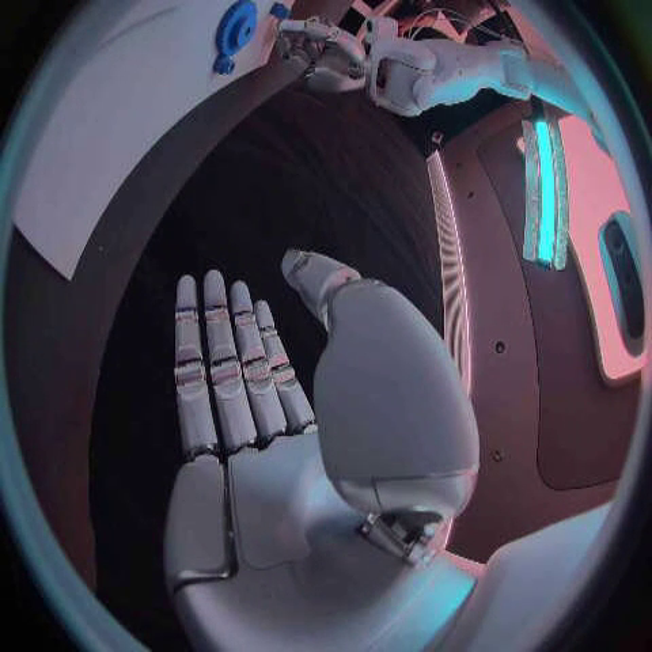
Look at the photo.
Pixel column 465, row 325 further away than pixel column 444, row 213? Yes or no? no
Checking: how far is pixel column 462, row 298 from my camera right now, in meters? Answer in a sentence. Its depth is about 1.22 m.
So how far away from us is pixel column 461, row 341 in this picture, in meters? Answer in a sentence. I'd estimate 1.13 m.
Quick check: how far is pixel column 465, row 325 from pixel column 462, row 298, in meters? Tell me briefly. About 0.19 m.
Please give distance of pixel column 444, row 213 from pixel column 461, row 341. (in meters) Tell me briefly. Best guess: 1.06 m.
